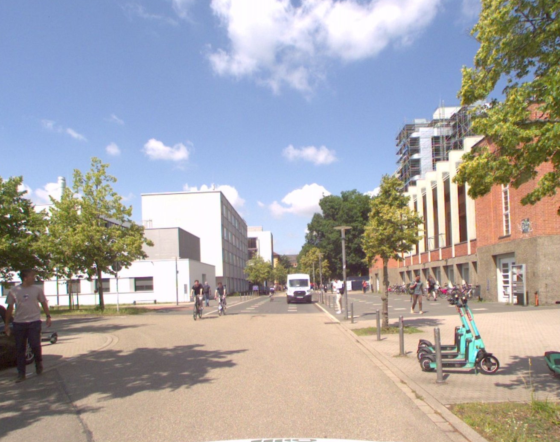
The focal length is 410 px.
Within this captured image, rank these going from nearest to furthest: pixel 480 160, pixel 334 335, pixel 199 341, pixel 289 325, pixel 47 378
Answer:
1. pixel 480 160
2. pixel 47 378
3. pixel 199 341
4. pixel 334 335
5. pixel 289 325

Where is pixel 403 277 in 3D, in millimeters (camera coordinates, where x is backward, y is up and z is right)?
(-49872, -6887, 15036)

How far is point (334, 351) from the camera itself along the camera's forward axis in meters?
8.86

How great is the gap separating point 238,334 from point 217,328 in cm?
205

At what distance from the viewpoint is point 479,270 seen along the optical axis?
23.8 metres

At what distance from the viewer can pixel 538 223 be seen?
18406 mm

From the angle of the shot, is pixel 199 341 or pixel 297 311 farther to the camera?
pixel 297 311

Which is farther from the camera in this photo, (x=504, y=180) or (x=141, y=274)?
(x=141, y=274)

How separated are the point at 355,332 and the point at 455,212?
80.0 feet

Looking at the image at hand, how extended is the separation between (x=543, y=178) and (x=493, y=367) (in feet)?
11.1

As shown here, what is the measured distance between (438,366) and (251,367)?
3176 mm

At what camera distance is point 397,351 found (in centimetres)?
833

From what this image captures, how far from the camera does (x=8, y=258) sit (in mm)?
24588

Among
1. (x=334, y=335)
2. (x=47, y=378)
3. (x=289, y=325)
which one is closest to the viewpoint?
(x=47, y=378)

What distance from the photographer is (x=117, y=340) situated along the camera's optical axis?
439 inches

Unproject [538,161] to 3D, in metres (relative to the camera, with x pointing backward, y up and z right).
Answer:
(-4.82, 0.64, 2.90)

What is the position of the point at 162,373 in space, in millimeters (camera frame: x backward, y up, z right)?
(-6836, -2608, -2028)

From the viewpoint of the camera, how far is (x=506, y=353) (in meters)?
7.69

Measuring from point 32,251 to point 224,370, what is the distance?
2224 cm

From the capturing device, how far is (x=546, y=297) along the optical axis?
1806cm

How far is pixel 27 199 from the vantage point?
26534mm

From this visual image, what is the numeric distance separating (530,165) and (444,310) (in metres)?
14.2

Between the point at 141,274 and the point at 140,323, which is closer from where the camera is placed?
the point at 140,323
